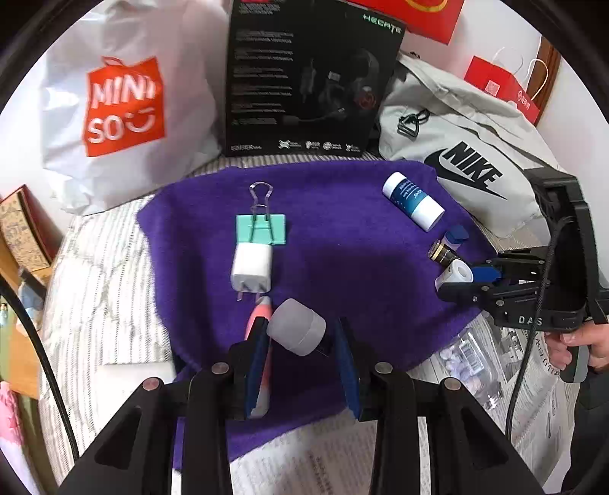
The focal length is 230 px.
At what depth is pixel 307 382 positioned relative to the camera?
141mm

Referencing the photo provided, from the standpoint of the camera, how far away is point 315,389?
13.9cm

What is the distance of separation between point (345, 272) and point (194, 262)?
12.5 cm

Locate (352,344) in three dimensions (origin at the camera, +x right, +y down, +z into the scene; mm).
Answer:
(22, 34, 94)

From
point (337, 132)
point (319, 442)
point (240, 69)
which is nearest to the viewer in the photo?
point (319, 442)

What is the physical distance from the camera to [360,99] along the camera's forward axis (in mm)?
243

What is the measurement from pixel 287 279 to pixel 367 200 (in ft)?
0.48

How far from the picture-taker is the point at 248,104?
0.22 metres

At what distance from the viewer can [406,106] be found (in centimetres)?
26.3

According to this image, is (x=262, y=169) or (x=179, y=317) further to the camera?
(x=262, y=169)

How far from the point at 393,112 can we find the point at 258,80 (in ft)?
0.66

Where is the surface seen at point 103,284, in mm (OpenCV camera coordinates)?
(-183, 18, 158)

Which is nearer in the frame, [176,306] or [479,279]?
[176,306]

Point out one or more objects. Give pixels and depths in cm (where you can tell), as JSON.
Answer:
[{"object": "white charger plug", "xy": [251, 269], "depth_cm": 15.7}, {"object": "pink pen", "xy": [259, 312]}, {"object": "purple towel", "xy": [342, 267], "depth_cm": 20.0}, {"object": "Miniso bag", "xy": [121, 106]}, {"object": "grey Nike bag", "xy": [464, 160], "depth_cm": 24.9}, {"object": "teal binder clip", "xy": [261, 228], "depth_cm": 19.4}]

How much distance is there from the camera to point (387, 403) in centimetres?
6.0

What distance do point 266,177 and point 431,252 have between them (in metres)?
0.19

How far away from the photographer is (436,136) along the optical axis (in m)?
0.26

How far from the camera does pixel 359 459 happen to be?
0.12m
